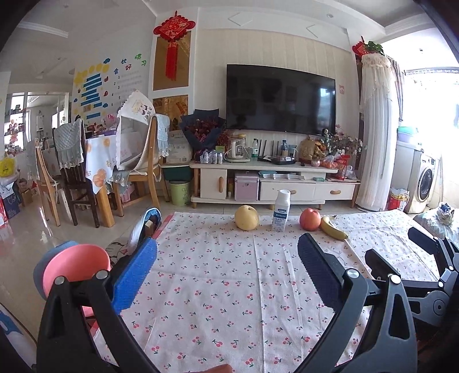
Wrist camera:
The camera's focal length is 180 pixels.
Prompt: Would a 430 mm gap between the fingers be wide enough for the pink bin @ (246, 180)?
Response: Yes

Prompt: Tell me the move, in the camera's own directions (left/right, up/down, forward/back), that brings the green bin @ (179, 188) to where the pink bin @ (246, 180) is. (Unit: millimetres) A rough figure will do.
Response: Right by 636 mm, up by 70 mm and back by 126 mm

